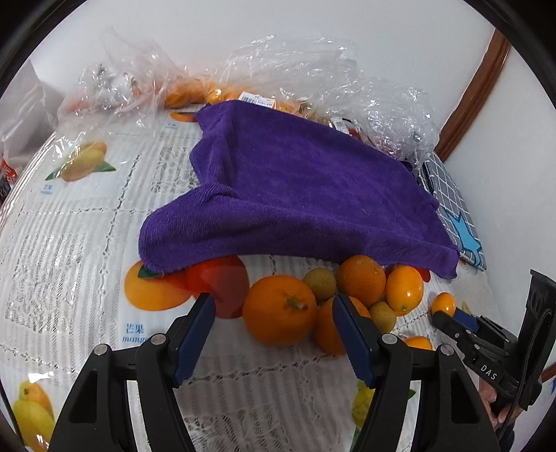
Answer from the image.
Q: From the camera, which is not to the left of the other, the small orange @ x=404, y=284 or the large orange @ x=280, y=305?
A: the small orange
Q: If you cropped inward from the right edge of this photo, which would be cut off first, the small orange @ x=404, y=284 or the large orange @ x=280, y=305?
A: the small orange
